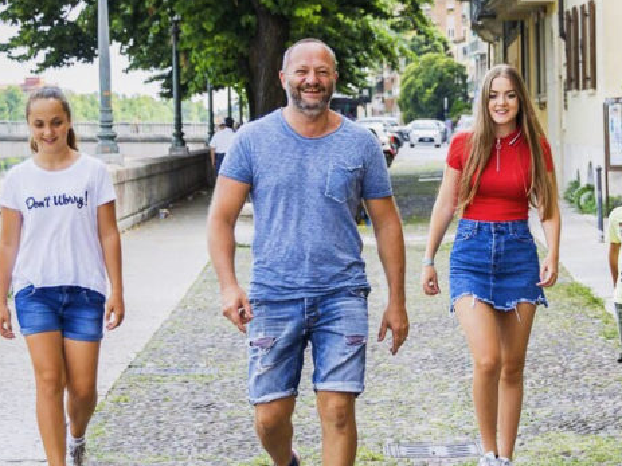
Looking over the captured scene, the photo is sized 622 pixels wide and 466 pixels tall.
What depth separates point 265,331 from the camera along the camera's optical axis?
577cm

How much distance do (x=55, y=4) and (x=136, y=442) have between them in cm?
2461

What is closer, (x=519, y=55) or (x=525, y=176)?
(x=525, y=176)

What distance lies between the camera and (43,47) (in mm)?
36041

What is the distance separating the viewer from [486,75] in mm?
6678

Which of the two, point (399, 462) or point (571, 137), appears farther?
point (571, 137)

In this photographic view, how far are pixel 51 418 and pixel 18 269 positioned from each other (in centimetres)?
61

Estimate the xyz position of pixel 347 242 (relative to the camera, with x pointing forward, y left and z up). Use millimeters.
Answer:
(5772, -128, -33)

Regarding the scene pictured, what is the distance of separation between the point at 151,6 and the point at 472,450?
22.8 m

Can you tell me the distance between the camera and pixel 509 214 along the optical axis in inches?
266

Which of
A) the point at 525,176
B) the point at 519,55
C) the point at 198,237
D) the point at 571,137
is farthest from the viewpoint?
the point at 519,55

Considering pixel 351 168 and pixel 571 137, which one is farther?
pixel 571 137

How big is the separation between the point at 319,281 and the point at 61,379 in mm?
1451

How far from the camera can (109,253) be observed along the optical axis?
22.1 feet

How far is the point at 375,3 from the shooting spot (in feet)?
94.0

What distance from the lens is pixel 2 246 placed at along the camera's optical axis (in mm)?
6693

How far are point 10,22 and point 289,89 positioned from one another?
28872 millimetres

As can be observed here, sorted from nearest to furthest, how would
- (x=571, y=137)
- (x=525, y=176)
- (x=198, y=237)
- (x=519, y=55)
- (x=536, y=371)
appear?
(x=525, y=176) < (x=536, y=371) < (x=198, y=237) < (x=571, y=137) < (x=519, y=55)

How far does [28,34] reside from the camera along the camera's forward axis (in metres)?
35.0

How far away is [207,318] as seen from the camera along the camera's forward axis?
44.0 ft

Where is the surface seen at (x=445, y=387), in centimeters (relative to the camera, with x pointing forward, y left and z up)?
(975, -80, -92)

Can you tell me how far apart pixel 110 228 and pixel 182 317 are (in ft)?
22.5

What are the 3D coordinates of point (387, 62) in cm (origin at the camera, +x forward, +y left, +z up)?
(3740, -176, 392)
